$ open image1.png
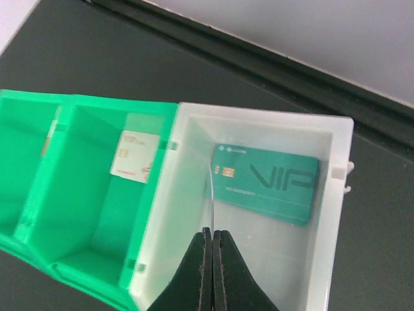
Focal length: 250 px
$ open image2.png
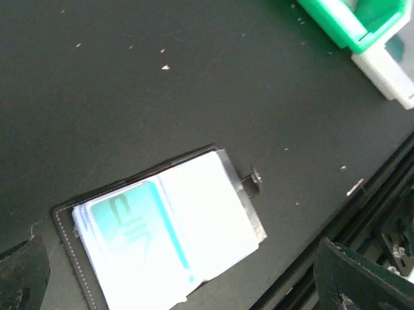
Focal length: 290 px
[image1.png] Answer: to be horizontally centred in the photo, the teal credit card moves left.
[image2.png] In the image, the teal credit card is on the left.
